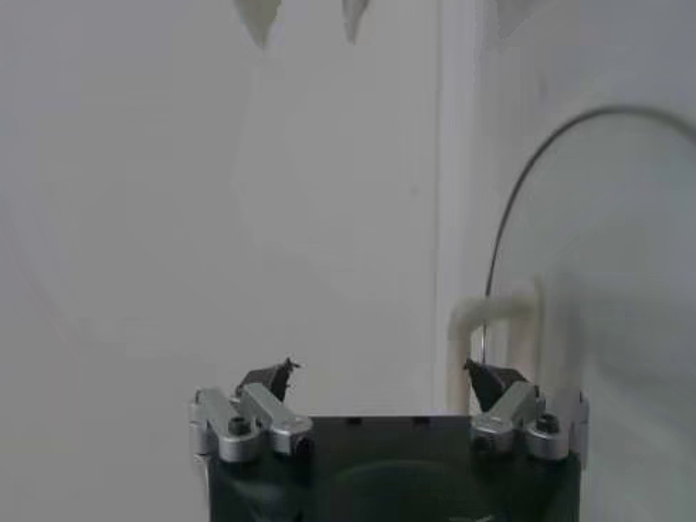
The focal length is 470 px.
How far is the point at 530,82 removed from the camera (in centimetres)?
33.2

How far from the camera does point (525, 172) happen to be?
34.1 cm

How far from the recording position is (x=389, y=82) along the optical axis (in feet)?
1.976

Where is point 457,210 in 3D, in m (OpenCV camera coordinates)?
(0.119, -0.055, 0.508)

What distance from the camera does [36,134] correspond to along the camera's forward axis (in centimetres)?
55.7

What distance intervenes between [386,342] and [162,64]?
1.461 ft

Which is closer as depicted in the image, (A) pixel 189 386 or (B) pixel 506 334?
(B) pixel 506 334

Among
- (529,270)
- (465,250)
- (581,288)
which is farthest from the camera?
(465,250)

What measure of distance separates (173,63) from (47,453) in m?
0.498

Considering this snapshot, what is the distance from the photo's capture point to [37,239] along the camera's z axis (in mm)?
555

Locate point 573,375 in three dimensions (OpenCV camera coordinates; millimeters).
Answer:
(131, 66, 267)

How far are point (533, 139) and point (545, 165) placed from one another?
28 mm

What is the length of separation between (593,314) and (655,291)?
0.051 m

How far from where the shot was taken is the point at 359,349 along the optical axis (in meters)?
0.593

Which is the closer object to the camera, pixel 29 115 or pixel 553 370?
pixel 553 370

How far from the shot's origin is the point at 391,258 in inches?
23.57

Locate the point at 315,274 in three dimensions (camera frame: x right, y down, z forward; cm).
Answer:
(-4.1, 1.7, 59.2)

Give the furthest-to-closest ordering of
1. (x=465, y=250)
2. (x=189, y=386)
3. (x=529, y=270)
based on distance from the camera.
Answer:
(x=189, y=386), (x=465, y=250), (x=529, y=270)

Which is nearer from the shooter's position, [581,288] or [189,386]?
[581,288]

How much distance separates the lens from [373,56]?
1.967 feet

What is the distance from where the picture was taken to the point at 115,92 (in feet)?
1.870

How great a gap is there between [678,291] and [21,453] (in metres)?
0.678

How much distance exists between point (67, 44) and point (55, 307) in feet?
1.039
